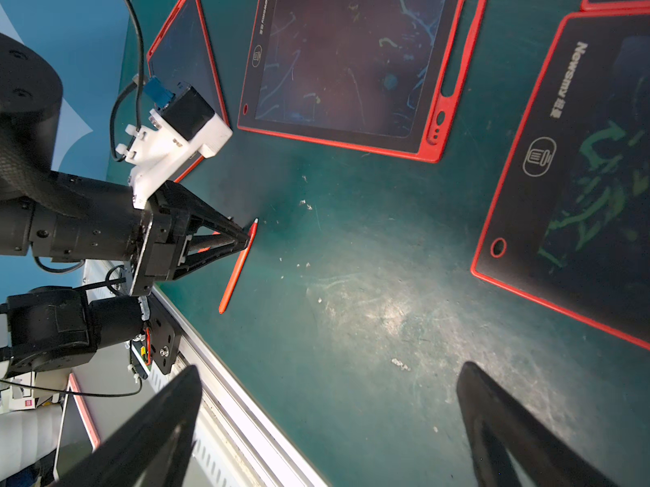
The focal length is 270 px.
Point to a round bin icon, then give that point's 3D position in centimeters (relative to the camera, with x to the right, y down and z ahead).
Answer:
(539, 156), at (12.3, -4.6, 15.5)

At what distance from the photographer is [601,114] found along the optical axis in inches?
5.53

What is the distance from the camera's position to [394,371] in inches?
8.21

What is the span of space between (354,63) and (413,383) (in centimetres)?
23.6

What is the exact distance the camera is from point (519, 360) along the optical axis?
165 mm

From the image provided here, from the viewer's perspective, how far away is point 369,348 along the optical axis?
0.220m

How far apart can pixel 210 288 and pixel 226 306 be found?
36mm

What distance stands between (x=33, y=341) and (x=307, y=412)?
1.042 ft

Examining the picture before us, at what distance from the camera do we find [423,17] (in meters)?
0.189

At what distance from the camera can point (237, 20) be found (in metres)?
0.304

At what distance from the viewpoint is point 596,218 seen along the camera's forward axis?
0.471ft

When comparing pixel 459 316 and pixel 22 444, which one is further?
pixel 22 444

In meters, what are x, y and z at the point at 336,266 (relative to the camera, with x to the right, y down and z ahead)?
(0.010, 0.017, 0.234)

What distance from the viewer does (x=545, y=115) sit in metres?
0.153

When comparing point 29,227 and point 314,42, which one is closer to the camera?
point 29,227

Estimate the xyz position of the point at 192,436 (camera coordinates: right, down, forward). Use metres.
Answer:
(-0.046, 0.062, 0.097)

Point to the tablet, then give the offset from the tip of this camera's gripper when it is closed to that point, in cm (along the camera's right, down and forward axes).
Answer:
[608, 190], offset (14.2, -7.2, 4.4)

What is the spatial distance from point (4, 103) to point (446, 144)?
24.3 cm

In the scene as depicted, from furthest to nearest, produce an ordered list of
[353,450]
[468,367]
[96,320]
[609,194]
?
[96,320]
[353,450]
[609,194]
[468,367]
